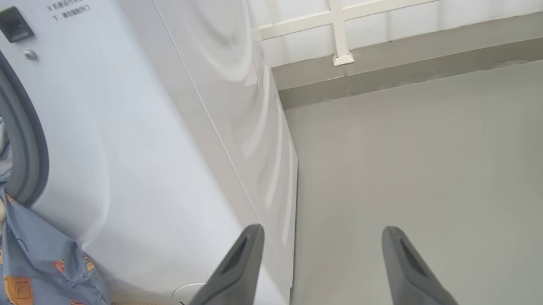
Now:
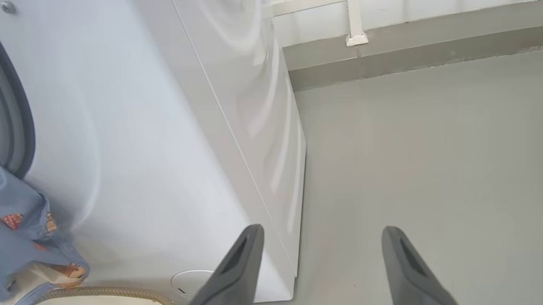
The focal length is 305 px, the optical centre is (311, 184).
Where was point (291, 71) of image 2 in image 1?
[281, 91]
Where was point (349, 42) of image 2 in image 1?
[336, 61]
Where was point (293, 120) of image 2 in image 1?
[284, 138]
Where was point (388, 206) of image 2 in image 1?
[376, 217]
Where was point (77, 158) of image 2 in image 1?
[88, 183]
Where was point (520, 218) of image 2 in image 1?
[499, 224]
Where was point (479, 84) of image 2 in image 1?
[460, 99]
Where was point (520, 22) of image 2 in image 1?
[496, 39]
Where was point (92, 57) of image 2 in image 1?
[106, 97]
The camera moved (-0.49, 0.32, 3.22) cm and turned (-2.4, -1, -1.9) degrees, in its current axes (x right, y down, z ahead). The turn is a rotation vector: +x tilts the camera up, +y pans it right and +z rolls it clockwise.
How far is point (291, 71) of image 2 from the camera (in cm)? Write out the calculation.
Same point in image 1: (281, 91)
Lens distortion: small
With the camera's turn undone = (281, 91) rotated by (2.4, 1, 1.9) degrees = (289, 76)
Shift in y = 76 - 71 = 5 px, too small to triangulate
Estimated depth: about 91.9 cm
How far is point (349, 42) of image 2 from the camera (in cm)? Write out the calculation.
Same point in image 1: (336, 61)
Lens distortion: small
With the camera's turn undone = (336, 61) rotated by (2.4, 1, 1.9) degrees = (346, 47)
Shift in y = 47 - 42 = 5 px, too small to triangulate
Estimated depth: about 94.9 cm
